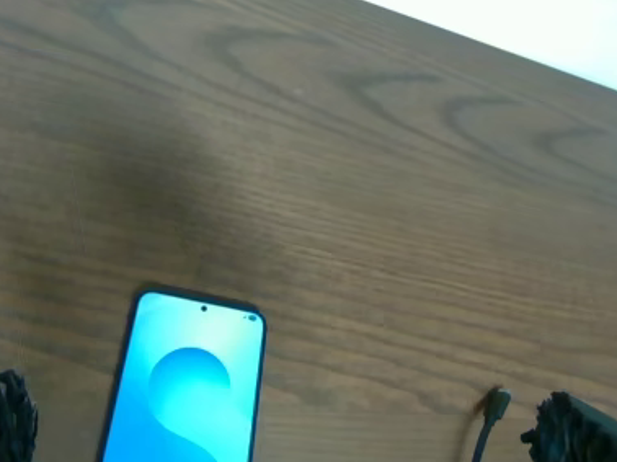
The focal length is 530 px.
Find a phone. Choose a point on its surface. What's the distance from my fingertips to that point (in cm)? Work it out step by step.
Where the fingertips would meet: pixel (277, 426), depth ≈ 9.5 cm
Phone: pixel (175, 453), depth ≈ 26.1 cm
Ahead = object depth - fingertip depth = 26.1 - 9.5 = 16.6 cm
Right of the fingertips ≈ -5.2 cm
Down from the fingertips ≈ 7.2 cm
Total distance = √(ahead² + right² + down²) = √(16.6² + (-5.2)² + 7.2²) = 18.8 cm
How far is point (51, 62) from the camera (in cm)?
33.1
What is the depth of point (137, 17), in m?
0.369
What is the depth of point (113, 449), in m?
0.254
